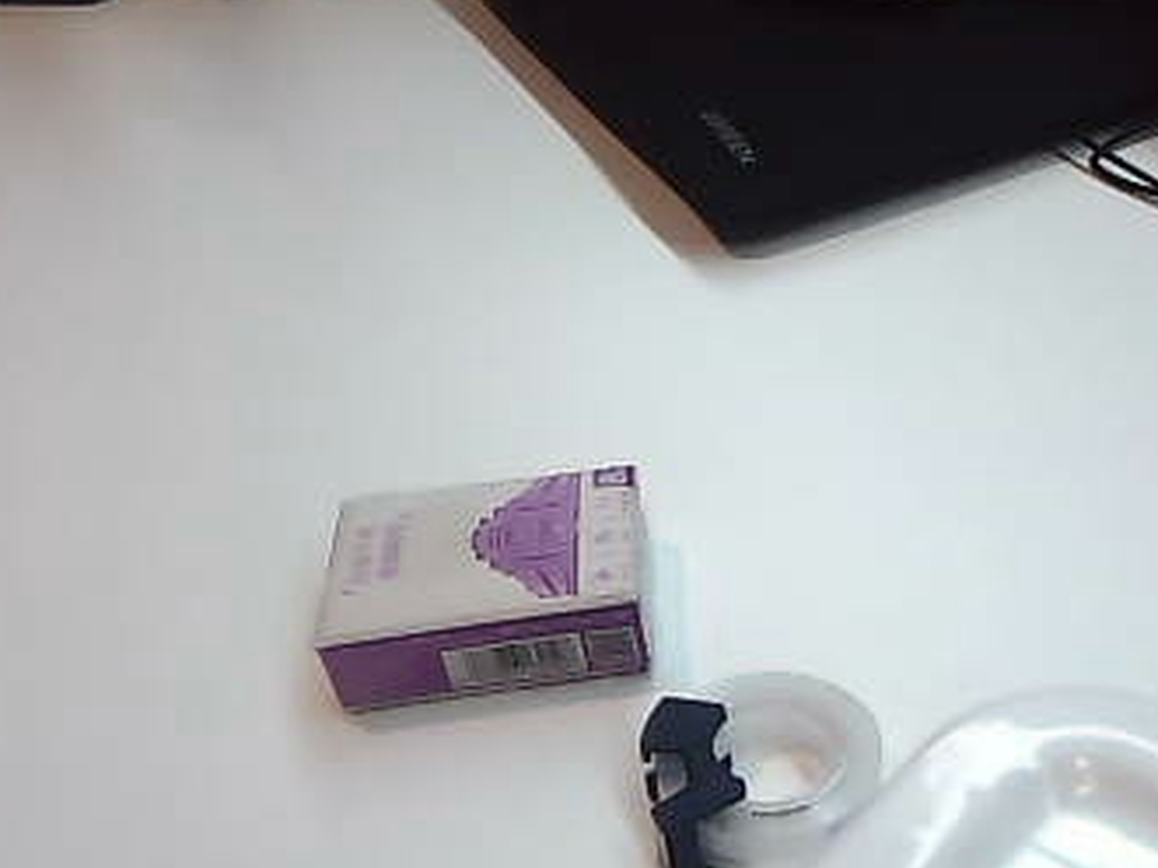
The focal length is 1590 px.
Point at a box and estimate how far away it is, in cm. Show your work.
Position in the image: (498, 582)
Edge pixels: (319, 609), (638, 568)
Span in the image = √((638 - 319)² + (609 - 568)²) = 322 px
True span ≈ 7.3 cm
Distance from the camera = focal length · true span / span in the image = 1590 · 7.3 / 322 = 36.0 cm
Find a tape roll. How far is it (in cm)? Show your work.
Position in the image: (802, 740)
Edge pixels: (736, 768), (879, 768)
Span in the image = 879 - 736 = 143 px
True span ≈ 3.0 cm
Distance from the camera = focal length · true span / span in the image = 1590 · 3.0 / 143 = 33.4 cm
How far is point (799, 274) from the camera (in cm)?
51.5
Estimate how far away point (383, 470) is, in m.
0.45
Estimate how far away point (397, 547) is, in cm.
37.7
